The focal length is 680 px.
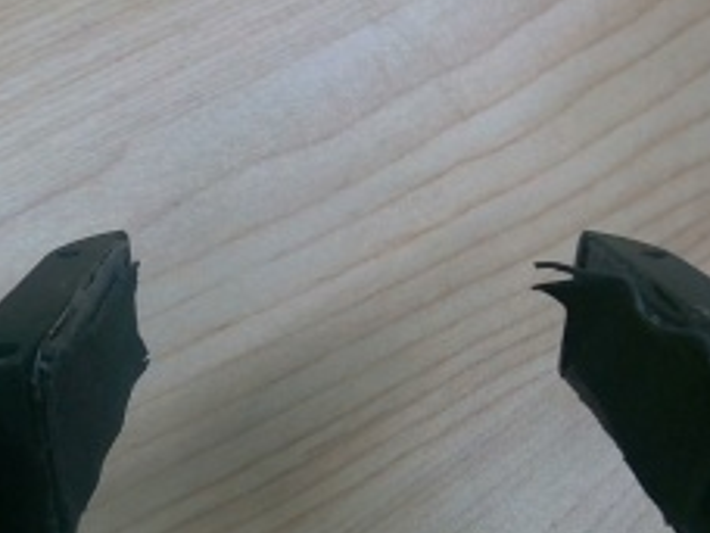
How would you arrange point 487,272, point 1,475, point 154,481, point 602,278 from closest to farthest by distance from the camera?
point 1,475 → point 602,278 → point 154,481 → point 487,272

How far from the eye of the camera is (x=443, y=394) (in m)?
0.14

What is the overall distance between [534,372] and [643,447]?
0.06m

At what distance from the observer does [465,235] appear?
0.480 ft

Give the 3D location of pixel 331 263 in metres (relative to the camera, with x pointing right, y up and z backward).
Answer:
(-0.005, 0.001, -0.140)

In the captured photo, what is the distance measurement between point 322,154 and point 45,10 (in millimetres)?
69

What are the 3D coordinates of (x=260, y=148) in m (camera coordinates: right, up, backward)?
(-0.021, 0.025, -0.144)

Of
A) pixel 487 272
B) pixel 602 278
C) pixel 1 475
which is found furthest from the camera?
pixel 487 272

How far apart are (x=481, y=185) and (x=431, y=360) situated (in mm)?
40

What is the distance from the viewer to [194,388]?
0.13 m

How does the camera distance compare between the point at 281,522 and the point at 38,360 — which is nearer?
the point at 38,360

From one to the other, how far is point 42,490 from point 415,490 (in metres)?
0.08

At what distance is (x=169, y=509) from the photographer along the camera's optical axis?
0.12 meters

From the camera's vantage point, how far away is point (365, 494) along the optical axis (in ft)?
0.43

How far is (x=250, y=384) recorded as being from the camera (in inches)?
5.19

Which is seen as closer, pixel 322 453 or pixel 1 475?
pixel 1 475

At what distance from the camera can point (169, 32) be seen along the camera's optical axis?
0.15 meters

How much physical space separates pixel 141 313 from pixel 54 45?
2.48 inches

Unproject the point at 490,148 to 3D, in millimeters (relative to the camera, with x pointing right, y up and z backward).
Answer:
(29, 26, -152)

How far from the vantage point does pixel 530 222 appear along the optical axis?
149 millimetres

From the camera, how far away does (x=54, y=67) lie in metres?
0.14

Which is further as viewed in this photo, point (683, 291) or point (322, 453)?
point (322, 453)

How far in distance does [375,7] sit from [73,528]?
0.13 metres
